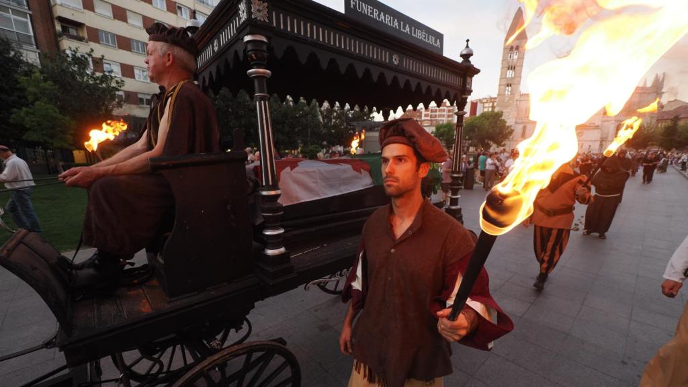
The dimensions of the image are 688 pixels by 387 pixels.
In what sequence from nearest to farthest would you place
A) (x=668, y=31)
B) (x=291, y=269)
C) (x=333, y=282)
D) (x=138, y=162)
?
(x=668, y=31) < (x=138, y=162) < (x=291, y=269) < (x=333, y=282)

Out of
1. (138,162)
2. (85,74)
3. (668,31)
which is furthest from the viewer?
(85,74)

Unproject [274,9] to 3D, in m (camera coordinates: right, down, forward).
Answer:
(-0.56, -1.49, 2.16)

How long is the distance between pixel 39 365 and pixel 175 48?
363 centimetres

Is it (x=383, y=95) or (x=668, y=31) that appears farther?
(x=383, y=95)

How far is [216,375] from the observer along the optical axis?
279cm

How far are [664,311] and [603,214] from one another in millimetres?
4044

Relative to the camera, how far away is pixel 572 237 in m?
7.18

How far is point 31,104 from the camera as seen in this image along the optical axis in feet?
59.6

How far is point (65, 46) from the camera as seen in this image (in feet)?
78.2

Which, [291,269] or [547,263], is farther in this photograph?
[547,263]

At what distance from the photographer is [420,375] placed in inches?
59.6

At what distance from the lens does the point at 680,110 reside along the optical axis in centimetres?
5922

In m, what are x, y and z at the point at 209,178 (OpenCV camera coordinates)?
(-0.95, -0.11, 1.89)

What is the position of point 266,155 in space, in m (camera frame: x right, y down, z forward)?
(-0.68, -0.33, 2.33)

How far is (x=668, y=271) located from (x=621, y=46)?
232cm

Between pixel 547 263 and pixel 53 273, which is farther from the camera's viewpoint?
pixel 547 263

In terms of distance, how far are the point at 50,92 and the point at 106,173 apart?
22.8 meters

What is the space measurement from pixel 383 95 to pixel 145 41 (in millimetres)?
32856

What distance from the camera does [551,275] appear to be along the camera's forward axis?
4.88m

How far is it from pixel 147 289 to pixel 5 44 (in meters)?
28.2

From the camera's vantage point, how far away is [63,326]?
147cm

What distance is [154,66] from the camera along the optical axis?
2236 mm
